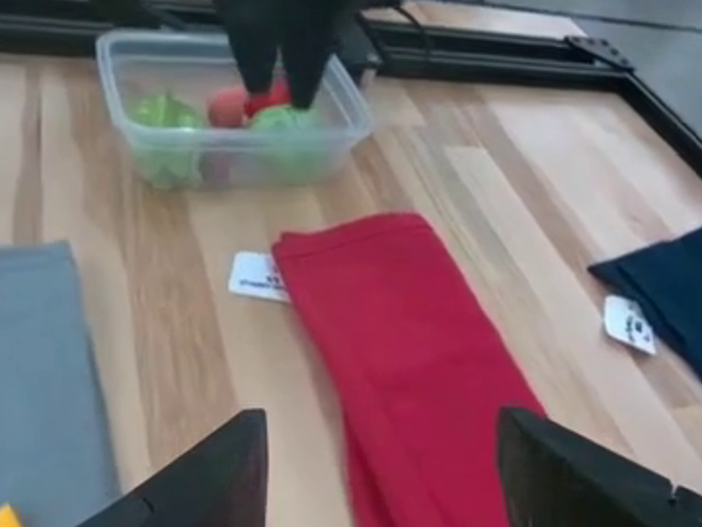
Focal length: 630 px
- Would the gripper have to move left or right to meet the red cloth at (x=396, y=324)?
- The red cloth at (x=396, y=324)? right.
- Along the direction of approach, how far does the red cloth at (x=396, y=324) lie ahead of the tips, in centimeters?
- About 24.9 cm.
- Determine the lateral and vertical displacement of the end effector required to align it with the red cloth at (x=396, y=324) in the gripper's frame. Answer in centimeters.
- Move the gripper 3.1 cm right and 7.6 cm down.
